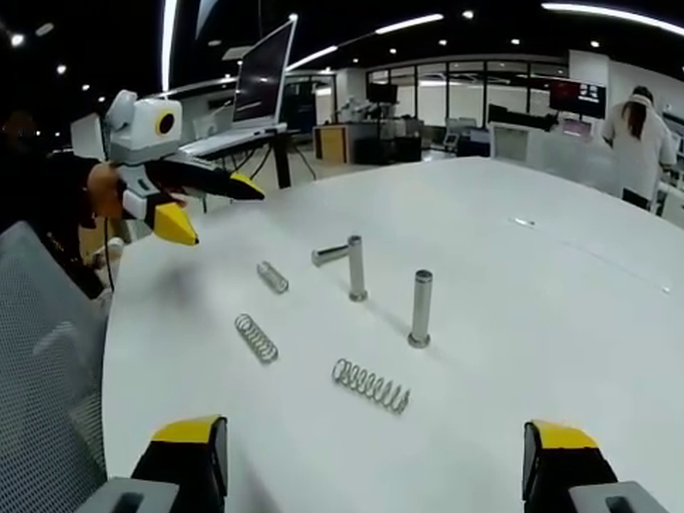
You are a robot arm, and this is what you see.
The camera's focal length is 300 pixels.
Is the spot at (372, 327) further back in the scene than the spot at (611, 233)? no
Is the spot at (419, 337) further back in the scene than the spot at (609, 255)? no
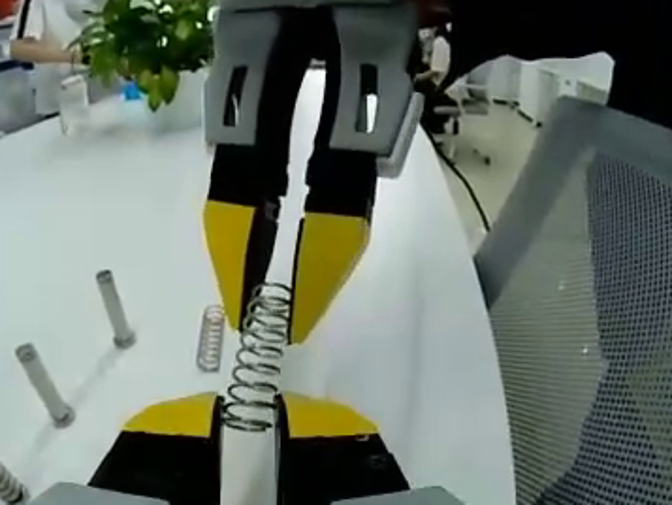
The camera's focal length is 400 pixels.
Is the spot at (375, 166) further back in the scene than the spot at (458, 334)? no
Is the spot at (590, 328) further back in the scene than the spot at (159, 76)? no
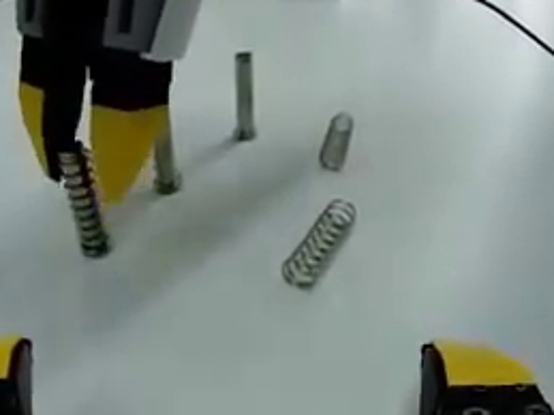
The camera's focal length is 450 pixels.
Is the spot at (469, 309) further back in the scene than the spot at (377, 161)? no
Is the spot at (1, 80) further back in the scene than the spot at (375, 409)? yes
